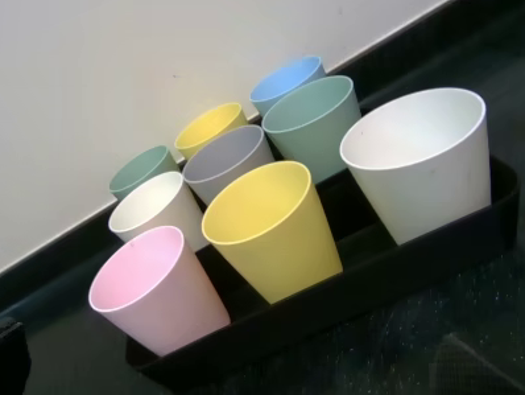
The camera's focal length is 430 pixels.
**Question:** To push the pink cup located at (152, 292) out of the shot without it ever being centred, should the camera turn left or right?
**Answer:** Right

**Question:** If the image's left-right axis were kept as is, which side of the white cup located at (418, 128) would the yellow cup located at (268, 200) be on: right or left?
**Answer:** Left

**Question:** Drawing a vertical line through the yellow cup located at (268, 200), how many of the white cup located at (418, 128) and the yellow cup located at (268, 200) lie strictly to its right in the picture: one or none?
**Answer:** One

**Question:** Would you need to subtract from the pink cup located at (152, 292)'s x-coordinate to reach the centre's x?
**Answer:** No

